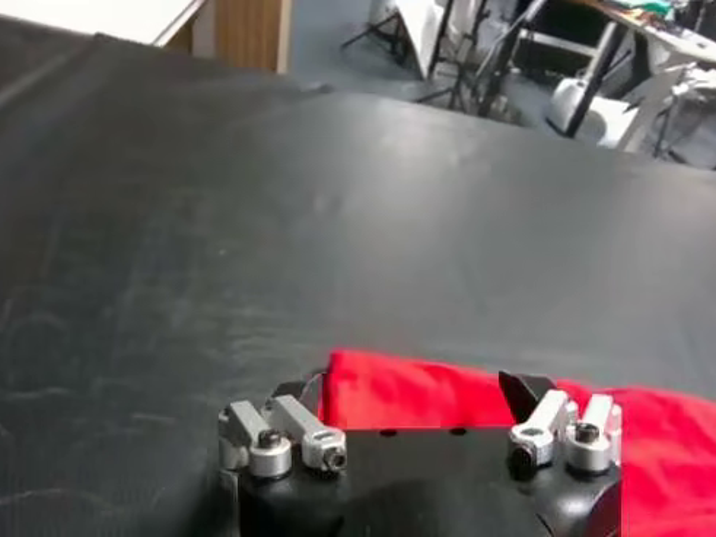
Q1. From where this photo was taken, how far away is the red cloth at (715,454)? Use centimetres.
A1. Roughly 24.0 centimetres

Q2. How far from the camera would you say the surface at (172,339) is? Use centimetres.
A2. Roughly 24.7 centimetres

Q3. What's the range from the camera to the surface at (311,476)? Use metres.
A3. Roughly 0.152 metres

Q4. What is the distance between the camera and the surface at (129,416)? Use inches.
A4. Roughly 8.4 inches

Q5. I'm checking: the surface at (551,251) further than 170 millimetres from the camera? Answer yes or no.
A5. Yes

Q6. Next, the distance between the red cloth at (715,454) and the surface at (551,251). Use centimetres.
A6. Roughly 18.1 centimetres

